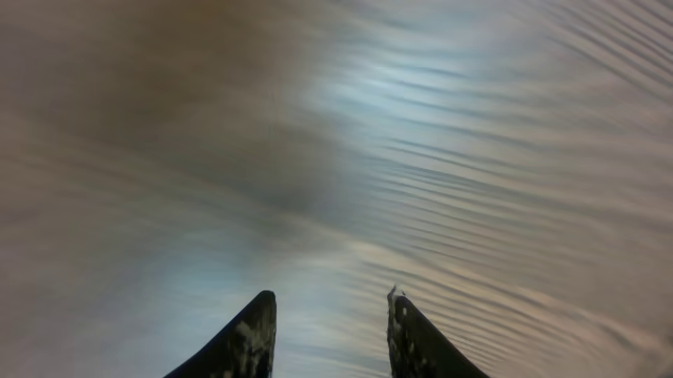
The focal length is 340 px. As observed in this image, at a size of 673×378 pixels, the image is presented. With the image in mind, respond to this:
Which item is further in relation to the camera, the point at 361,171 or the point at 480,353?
the point at 480,353

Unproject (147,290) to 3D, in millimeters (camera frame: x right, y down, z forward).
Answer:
(-97, 51, 173)

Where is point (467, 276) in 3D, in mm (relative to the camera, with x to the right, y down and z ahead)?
(73, 49, 192)

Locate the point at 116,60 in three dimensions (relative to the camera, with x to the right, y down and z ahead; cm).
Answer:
(-9.1, -5.3, 13.9)

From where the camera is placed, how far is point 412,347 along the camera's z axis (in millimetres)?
68

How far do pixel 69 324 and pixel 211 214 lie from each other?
0.10 meters

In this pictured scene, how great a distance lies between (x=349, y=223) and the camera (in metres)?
0.17

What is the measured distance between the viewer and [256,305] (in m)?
0.08

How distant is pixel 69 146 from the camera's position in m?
0.15

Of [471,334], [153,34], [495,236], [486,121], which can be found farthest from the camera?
[471,334]

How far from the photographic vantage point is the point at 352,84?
0.15 m

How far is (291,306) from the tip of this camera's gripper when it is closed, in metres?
0.10

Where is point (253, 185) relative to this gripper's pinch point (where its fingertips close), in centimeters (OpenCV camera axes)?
(-3.9, -3.6, 6.7)

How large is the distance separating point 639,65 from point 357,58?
0.459ft

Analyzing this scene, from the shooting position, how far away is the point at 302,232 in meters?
0.17

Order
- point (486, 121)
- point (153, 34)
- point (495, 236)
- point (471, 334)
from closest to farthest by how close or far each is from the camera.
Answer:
point (153, 34)
point (486, 121)
point (495, 236)
point (471, 334)

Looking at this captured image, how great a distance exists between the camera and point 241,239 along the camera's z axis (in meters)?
0.17

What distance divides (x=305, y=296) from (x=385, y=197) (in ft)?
0.23

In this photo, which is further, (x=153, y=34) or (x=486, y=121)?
(x=486, y=121)

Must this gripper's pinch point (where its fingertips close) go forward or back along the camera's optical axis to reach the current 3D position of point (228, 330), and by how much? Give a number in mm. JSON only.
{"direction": "back", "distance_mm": 26}

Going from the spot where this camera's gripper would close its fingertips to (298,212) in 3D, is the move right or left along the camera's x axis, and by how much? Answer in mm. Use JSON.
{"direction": "left", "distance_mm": 19}

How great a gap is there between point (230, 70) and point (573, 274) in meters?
0.22

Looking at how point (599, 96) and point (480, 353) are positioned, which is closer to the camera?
point (599, 96)

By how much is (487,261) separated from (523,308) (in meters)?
0.04

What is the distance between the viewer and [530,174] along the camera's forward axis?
176 mm

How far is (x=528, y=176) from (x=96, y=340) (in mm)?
243

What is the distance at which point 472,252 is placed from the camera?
187mm
